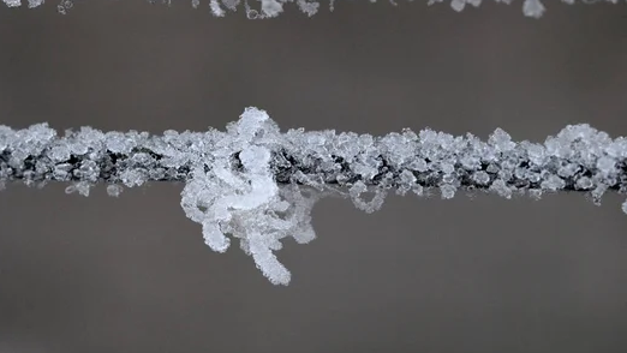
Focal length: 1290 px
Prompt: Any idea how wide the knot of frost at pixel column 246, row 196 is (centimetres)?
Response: 1.4 centimetres

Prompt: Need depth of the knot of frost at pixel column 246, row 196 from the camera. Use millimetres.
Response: 155 millimetres

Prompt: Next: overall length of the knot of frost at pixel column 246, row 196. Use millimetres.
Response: 20 millimetres

